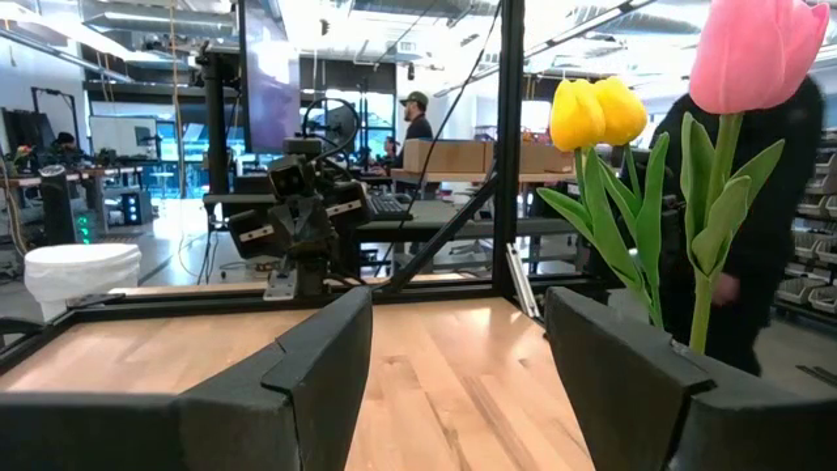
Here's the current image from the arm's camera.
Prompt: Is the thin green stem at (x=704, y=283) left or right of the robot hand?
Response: right

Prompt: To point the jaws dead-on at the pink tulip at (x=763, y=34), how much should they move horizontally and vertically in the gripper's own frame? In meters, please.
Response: right: 0.115 m and up: 0.074 m

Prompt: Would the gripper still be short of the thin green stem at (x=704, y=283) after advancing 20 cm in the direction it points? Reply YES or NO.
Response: NO

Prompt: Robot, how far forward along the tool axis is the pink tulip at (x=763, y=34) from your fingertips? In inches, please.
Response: about 2.9 in

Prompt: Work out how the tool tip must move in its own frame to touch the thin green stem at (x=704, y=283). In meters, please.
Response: right: 0.144 m, down: 0.046 m and forward: 0.113 m

